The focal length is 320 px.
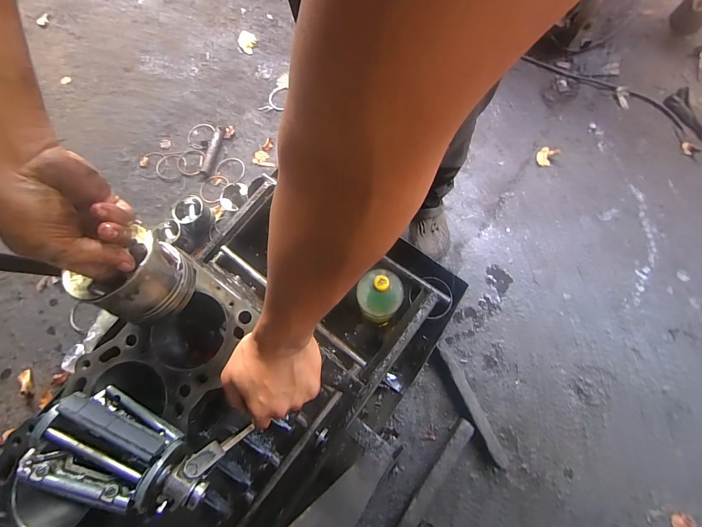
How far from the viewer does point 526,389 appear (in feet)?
2.749

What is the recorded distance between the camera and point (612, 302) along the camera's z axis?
89.7 centimetres

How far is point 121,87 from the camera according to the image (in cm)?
119.0

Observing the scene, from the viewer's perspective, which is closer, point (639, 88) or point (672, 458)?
point (672, 458)

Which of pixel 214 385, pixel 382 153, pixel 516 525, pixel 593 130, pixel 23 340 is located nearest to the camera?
pixel 382 153

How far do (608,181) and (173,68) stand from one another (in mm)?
1524

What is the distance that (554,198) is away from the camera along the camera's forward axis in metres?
0.999

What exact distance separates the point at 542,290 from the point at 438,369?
370 millimetres

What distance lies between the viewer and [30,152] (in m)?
0.235

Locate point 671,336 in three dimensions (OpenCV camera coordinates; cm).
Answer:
(83.3, 19.0, 84.4)

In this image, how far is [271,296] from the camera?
27.0 cm

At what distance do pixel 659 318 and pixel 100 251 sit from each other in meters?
1.204

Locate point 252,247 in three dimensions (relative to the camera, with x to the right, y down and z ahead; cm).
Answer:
(-32.1, -5.1, 105.7)

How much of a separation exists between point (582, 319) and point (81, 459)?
104.9cm

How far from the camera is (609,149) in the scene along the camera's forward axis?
3.324 ft

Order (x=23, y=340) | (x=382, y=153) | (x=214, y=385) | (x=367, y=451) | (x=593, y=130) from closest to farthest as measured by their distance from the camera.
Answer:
(x=382, y=153)
(x=214, y=385)
(x=367, y=451)
(x=23, y=340)
(x=593, y=130)

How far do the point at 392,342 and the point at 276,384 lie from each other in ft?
1.393

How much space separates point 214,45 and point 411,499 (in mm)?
1590

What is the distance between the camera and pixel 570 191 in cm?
99.0

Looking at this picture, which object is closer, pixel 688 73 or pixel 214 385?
pixel 214 385

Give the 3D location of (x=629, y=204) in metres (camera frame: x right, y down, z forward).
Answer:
(0.843, -0.179, 0.982)

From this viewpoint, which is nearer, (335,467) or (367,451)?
(367,451)

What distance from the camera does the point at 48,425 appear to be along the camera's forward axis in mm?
309
